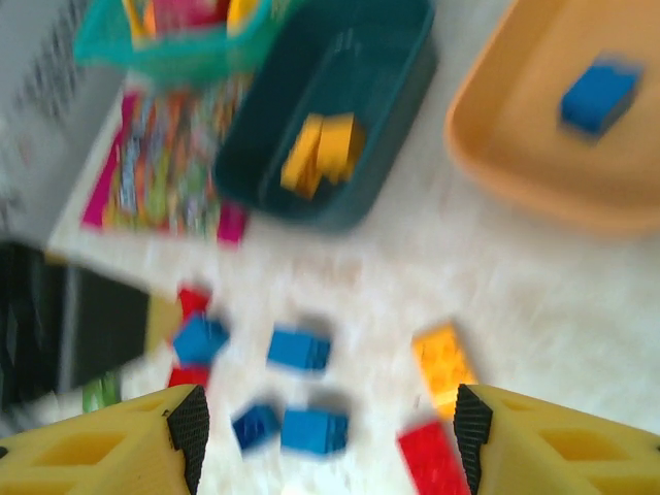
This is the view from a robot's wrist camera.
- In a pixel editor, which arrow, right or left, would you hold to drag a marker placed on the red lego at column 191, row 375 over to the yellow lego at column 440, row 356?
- right
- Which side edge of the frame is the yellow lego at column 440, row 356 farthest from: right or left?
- left
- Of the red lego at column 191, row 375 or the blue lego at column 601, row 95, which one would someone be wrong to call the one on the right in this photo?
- the red lego
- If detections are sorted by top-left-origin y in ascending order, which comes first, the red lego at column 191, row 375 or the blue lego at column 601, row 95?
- the blue lego
